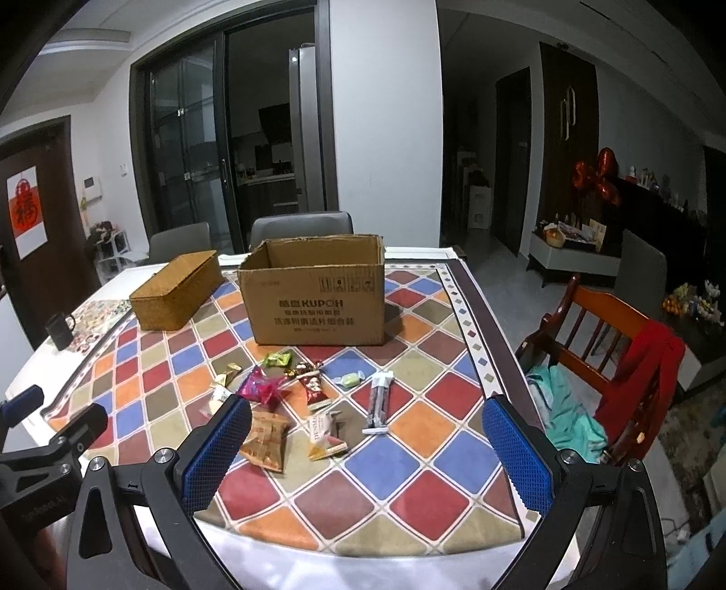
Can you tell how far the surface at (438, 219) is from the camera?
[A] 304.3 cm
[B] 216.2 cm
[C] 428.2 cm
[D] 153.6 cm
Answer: [D] 153.6 cm
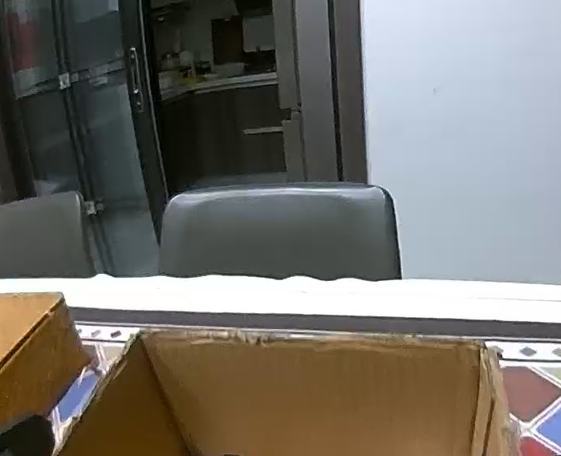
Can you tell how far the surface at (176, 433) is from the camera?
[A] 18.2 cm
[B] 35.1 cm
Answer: [B] 35.1 cm
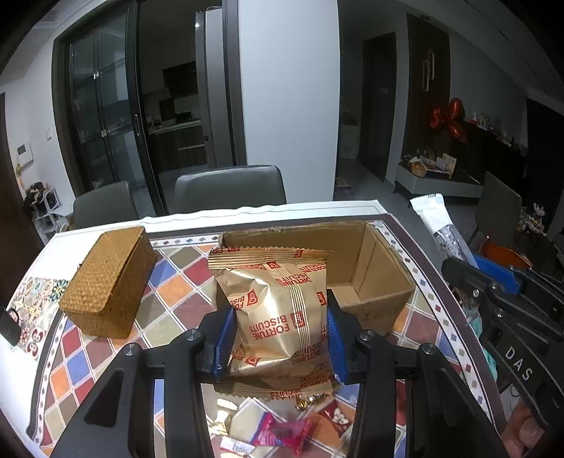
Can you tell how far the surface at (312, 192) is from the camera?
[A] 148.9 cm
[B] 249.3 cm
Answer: [A] 148.9 cm
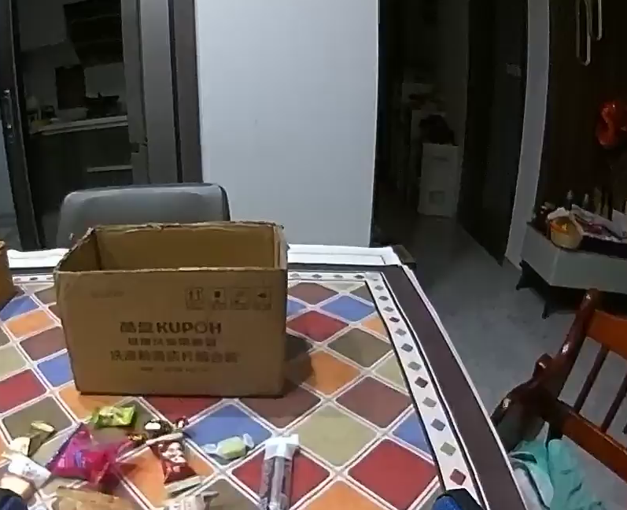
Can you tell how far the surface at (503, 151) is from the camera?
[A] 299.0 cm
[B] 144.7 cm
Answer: [A] 299.0 cm
